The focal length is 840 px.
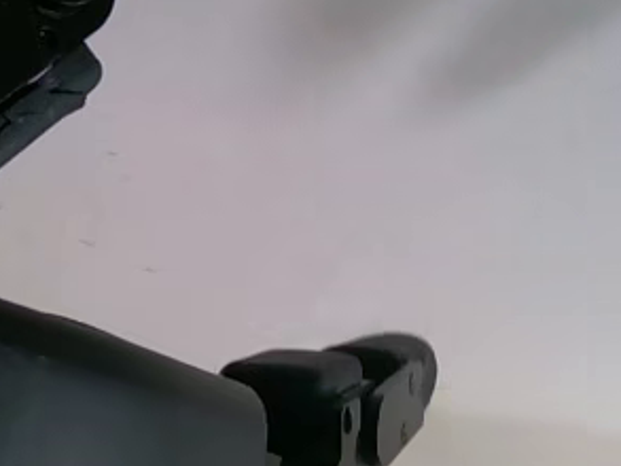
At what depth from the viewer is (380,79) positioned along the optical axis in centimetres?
38.4

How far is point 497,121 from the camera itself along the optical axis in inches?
16.18

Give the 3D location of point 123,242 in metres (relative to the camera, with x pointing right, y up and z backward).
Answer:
(-0.119, -0.006, -0.522)

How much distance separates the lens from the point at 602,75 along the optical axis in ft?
1.25

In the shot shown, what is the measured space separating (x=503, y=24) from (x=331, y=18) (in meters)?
0.07

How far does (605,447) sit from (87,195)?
0.58m

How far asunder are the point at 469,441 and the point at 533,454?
63 millimetres

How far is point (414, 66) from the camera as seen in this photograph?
0.38m

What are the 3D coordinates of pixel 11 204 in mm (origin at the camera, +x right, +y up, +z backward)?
(-180, 17, -483)

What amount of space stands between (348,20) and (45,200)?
0.23m

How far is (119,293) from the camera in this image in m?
0.59

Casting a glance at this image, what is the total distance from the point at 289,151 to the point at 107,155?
0.322ft

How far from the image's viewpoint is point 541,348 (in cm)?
65.9

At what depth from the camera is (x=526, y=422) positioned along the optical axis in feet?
2.68

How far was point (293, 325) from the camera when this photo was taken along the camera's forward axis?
0.63m

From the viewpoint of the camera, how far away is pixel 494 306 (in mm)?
593

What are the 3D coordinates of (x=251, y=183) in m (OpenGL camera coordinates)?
(-0.034, 0.028, -0.460)
